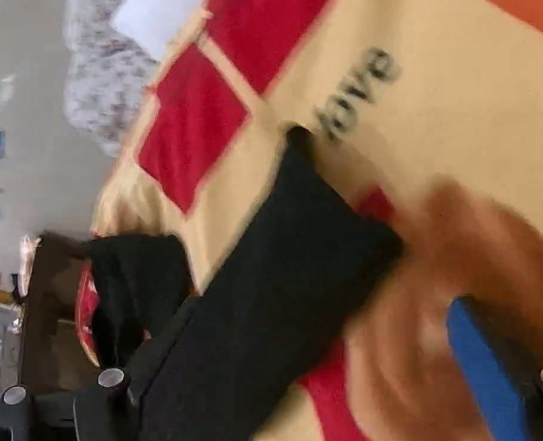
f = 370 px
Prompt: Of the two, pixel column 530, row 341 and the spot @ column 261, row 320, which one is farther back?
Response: the spot @ column 261, row 320

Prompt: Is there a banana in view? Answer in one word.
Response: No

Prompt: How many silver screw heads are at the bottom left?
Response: Two screw heads

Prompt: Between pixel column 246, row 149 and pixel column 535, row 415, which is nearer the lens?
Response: pixel column 535, row 415

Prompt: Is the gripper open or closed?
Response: It looks open

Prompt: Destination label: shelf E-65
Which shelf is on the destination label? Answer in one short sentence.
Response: The label says shelf E-65.

